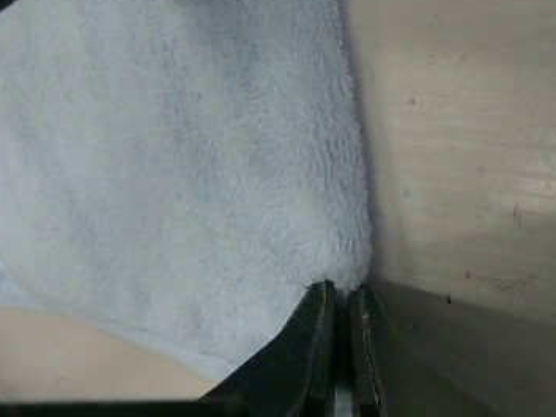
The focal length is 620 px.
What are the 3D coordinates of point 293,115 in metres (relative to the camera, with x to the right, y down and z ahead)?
(0.004, -0.023, 0.153)

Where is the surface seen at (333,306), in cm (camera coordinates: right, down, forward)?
(1.3, 2.2, 14.0)

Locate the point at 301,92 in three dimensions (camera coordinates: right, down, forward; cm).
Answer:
(0.6, -2.8, 14.9)

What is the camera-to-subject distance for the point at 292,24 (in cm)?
14.7

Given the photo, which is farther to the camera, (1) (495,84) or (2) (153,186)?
(2) (153,186)

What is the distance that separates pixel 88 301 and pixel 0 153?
82 millimetres

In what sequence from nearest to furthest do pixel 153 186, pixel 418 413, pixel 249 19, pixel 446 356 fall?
pixel 418 413, pixel 446 356, pixel 249 19, pixel 153 186

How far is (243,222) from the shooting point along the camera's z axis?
0.180 metres

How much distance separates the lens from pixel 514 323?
12.0cm

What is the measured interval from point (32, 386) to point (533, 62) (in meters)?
0.413

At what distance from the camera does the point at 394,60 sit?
0.129 m

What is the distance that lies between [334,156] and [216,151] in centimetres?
4.7

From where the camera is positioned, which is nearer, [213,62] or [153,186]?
[213,62]

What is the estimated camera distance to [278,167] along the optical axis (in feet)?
0.534

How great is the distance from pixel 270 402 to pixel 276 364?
15 mm

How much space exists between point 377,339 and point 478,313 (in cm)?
3.1

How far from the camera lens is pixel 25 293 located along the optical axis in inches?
12.75

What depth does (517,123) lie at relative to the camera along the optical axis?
110 mm

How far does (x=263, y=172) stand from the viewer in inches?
6.58

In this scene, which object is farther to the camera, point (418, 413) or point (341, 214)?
point (341, 214)

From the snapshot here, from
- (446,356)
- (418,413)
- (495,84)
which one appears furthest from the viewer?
(446,356)

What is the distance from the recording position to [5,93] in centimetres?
27.8
